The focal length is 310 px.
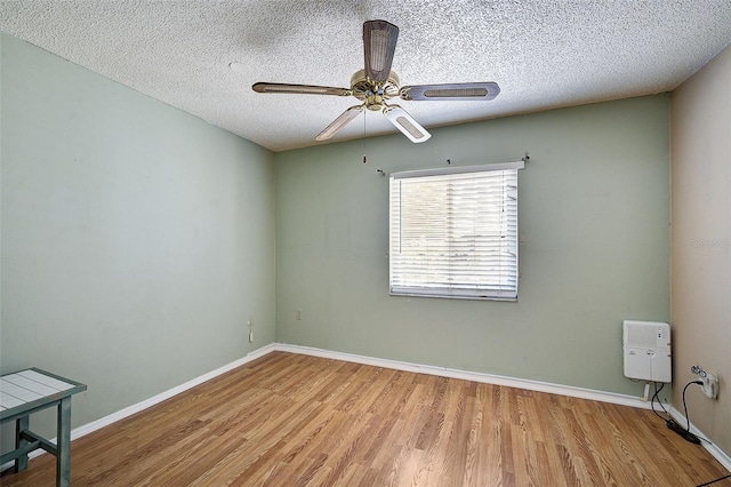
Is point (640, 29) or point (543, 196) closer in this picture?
point (640, 29)

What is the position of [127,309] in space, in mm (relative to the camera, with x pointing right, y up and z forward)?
(-1760, -485, 2273)

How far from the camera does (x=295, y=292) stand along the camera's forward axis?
370 centimetres

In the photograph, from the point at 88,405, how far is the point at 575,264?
373 cm

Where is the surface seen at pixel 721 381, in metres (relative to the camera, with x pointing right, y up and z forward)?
(2.08, -0.80, 1.79)

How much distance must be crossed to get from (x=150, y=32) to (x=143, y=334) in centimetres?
206

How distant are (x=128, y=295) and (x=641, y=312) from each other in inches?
154

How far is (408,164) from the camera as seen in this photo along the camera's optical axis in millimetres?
3160

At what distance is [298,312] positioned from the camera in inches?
144

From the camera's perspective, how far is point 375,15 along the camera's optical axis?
62.1 inches

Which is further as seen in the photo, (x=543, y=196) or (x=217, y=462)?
(x=543, y=196)

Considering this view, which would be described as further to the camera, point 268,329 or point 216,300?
point 268,329

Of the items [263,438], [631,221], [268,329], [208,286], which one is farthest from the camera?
[268,329]

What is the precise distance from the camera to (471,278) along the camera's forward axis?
2.91 m

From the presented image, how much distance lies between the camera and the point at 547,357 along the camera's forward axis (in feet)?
8.65

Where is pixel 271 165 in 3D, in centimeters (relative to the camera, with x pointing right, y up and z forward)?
(-116, 97, 380)

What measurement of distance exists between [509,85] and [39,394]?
3303 mm

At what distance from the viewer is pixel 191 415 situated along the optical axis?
2.27 metres

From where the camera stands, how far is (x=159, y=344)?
2.49 m

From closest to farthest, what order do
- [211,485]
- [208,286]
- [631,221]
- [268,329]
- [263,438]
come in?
[211,485] < [263,438] < [631,221] < [208,286] < [268,329]

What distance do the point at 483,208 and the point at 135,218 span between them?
9.47 feet

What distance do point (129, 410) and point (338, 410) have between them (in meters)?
1.53

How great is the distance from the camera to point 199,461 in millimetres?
1778
